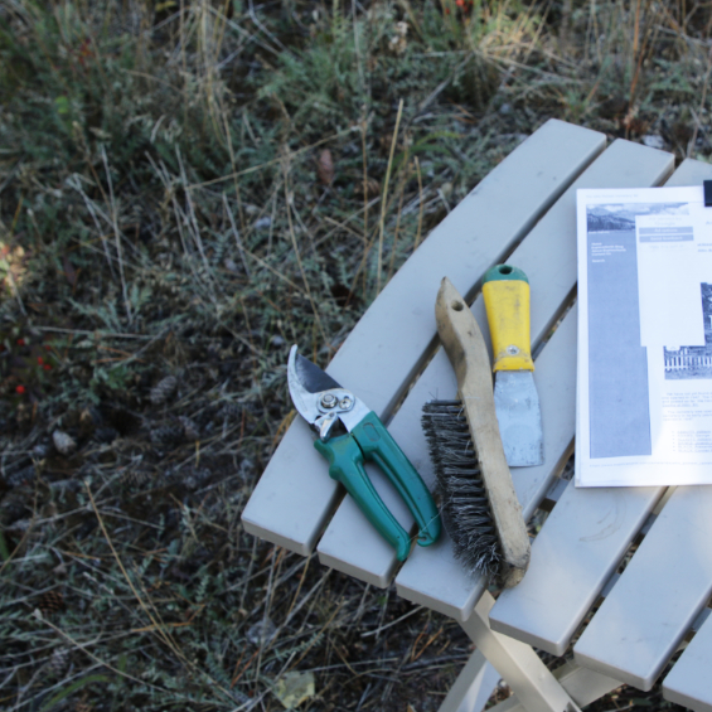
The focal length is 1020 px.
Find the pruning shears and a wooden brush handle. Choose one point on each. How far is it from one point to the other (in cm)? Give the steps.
Pruning shears: pixel (358, 449), depth ≈ 70.8 cm
Wooden brush handle: pixel (483, 425), depth ≈ 69.0 cm
Gap across the image ≈ 8.8 cm
Depth gap = 70.8 - 69.0 = 1.8 cm
Total distance = sqrt(gap across the image^2 + depth gap^2) = sqrt(8.8^2 + 1.8^2) = 9.0 cm
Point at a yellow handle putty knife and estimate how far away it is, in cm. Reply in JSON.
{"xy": [512, 363], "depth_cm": 74.0}
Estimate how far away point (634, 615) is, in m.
0.647
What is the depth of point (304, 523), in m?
0.703
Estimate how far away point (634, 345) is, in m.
0.757
